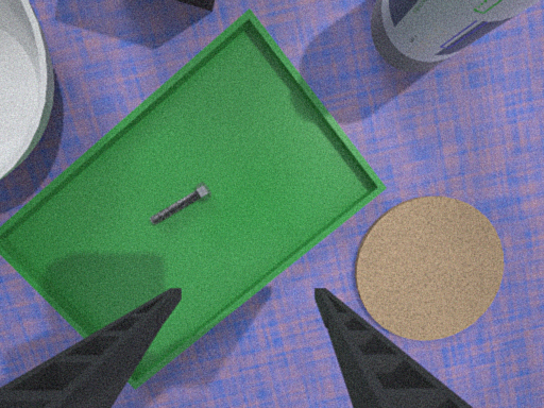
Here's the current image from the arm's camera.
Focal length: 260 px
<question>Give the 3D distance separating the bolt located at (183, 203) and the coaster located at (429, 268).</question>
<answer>16.4 centimeters</answer>
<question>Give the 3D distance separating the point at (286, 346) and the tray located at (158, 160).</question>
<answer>15.0 centimeters</answer>
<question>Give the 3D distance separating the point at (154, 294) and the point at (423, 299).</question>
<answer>17.9 centimeters</answer>
